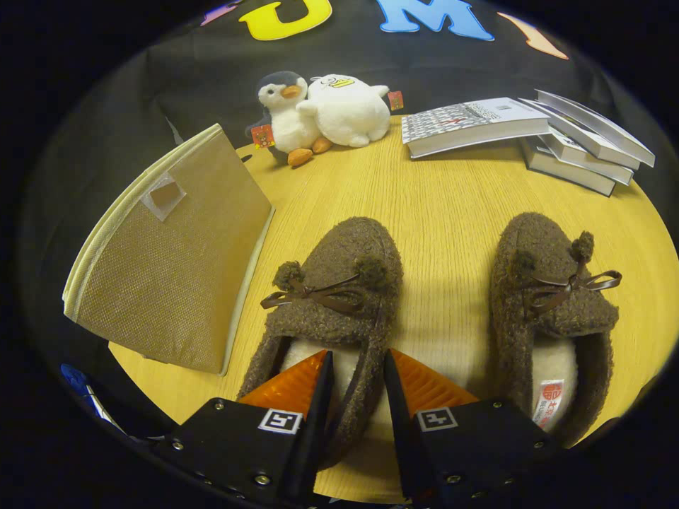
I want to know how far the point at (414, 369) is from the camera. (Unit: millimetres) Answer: 107 mm.
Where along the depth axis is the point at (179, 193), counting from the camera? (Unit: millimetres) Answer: 167 mm.
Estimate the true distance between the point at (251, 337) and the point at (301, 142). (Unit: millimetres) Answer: 382 mm.
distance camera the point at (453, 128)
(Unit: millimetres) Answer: 258 mm.
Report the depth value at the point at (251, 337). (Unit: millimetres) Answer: 223 mm.
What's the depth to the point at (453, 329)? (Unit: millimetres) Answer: 163 mm.
